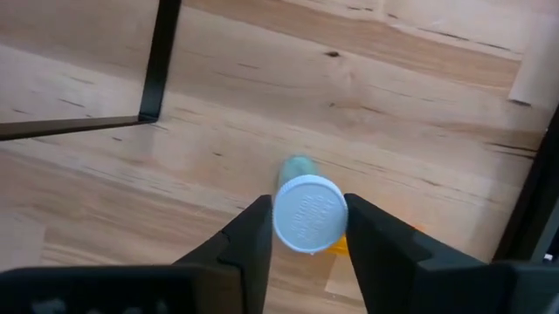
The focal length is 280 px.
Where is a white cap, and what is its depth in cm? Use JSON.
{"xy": [309, 212], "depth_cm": 9.5}
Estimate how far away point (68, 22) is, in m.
0.149
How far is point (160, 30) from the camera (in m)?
0.148
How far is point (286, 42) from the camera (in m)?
0.148
